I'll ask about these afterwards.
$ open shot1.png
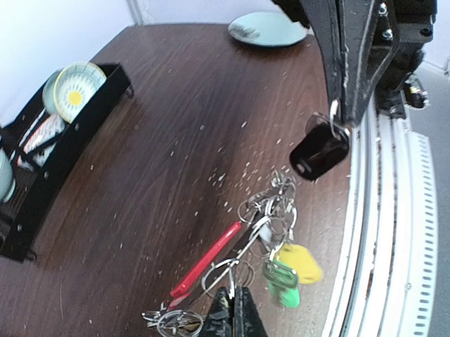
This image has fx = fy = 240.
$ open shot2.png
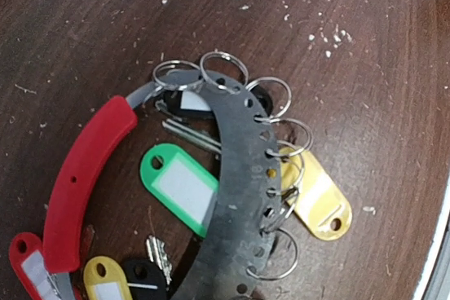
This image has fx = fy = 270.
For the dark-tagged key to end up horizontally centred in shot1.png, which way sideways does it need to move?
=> Left
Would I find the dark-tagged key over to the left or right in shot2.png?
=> Left
